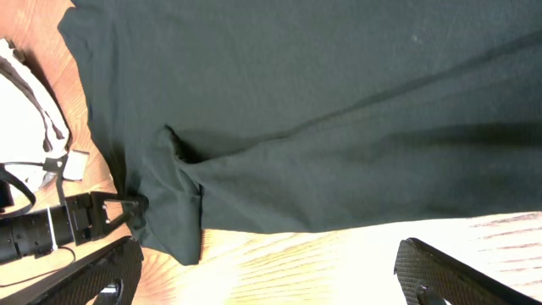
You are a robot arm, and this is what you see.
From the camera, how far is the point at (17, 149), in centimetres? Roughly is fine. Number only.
56
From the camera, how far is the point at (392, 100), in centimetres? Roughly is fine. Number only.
22
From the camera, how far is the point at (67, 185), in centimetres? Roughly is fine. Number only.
61
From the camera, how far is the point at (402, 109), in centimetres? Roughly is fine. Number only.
22
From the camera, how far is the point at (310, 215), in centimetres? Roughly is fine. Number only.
29
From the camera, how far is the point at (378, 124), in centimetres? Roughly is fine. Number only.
23
